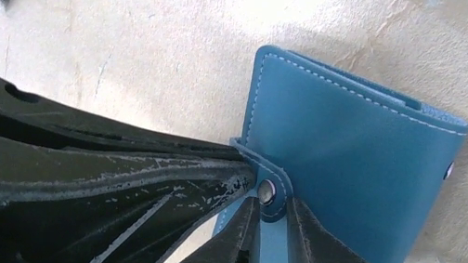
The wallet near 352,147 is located 0.037 m from the end effector's fingertips.
